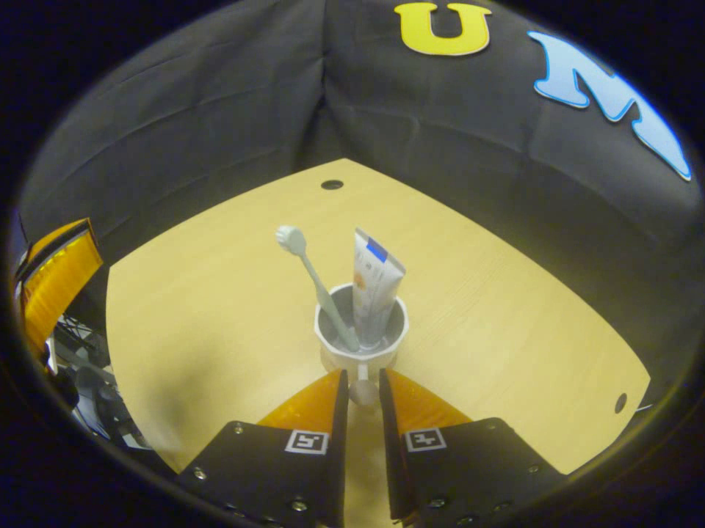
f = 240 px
**Question:** Let me know the depth of the wooden desk near column 516, row 315.
(a) 276 mm
(b) 75 mm
(c) 144 mm
(d) 529 mm
**Answer:** a

**Question:** What's the depth of the point at column 511, row 413 in this frame?
(a) 180 mm
(b) 293 mm
**Answer:** a

**Question:** depth from camera for the point at column 534, row 288
(a) 304 mm
(b) 183 mm
**Answer:** a

**Question:** At what distance from the camera does the point at column 197, row 257 appear?
(a) 347 mm
(b) 106 mm
(c) 58 mm
(d) 192 mm
**Answer:** a

